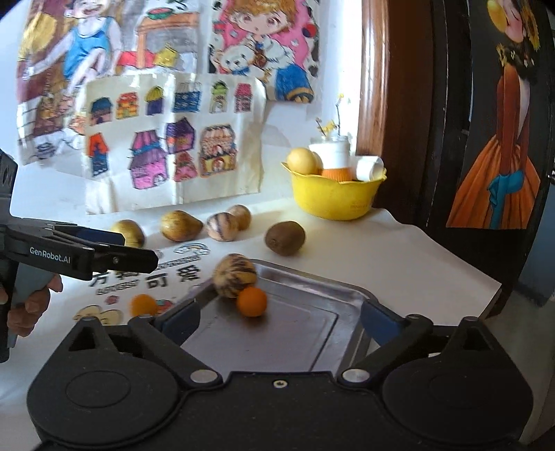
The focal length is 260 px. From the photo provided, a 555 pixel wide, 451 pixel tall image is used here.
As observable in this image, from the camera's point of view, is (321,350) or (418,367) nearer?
(418,367)

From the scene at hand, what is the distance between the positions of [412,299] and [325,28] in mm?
602

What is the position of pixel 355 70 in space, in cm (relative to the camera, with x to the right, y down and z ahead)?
(17.6, -39.6, 49.6)

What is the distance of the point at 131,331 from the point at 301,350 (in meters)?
0.191

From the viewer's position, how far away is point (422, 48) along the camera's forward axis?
444 millimetres

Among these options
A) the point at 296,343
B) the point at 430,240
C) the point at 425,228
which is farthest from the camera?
the point at 425,228

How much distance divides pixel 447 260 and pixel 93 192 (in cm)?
64.9

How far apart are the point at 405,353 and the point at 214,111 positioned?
49.9 centimetres

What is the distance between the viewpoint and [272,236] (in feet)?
1.247

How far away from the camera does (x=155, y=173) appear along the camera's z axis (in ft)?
1.434

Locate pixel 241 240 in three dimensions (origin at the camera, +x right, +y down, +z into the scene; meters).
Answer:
(-0.064, 0.002, 0.432)

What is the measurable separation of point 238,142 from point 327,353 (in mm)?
425

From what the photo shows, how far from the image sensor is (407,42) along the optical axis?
0.419 meters

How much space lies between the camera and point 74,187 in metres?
0.367

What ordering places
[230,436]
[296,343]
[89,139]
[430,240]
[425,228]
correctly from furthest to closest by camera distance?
1. [425,228]
2. [430,240]
3. [89,139]
4. [296,343]
5. [230,436]

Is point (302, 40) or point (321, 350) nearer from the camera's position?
point (321, 350)

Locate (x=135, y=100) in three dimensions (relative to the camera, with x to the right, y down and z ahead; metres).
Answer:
(-0.253, -0.244, 0.355)

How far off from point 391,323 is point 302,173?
0.395 meters

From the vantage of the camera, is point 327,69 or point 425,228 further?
point 425,228

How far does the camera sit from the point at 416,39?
16.73 inches

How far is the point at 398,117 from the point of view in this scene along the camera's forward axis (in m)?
0.504

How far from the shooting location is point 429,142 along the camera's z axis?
0.597 m

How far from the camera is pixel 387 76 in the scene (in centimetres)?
44.0
